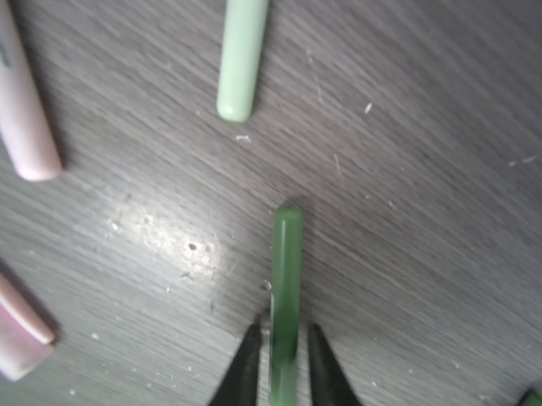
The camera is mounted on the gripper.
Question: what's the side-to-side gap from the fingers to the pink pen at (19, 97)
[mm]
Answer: left: 77 mm

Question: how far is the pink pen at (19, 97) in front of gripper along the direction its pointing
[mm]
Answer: 12 mm

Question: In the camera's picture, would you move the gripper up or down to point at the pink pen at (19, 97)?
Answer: up

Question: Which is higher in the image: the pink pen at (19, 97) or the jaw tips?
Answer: the pink pen at (19, 97)

